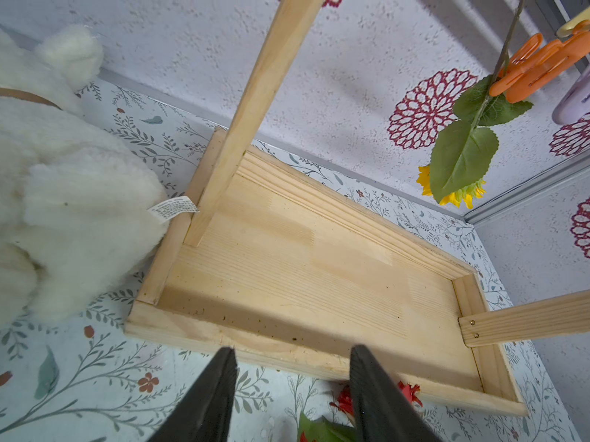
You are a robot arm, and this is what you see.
Relative to my gripper, is the white plush toy at <38, 191> on the left or the right? -> left
how far forward must the claw go to be level with the white plush toy at <38, 191>
[meters] Just the number. -> 0.063
How much up-down offset separates the white plush toy at <38, 191> from the TCP's approach line in the tool frame? [meters] -> up 0.040
